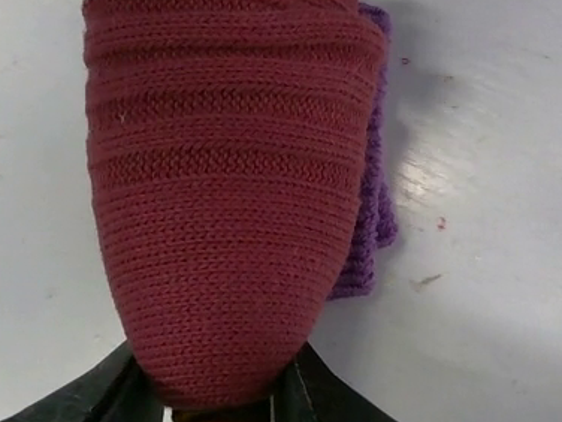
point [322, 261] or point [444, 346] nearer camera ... point [322, 261]
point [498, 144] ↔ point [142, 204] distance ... 8.8 cm
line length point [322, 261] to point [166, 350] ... 3.1 cm
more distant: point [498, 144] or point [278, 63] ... point [498, 144]
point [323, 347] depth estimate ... 14.7 cm
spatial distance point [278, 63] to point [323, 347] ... 7.6 cm
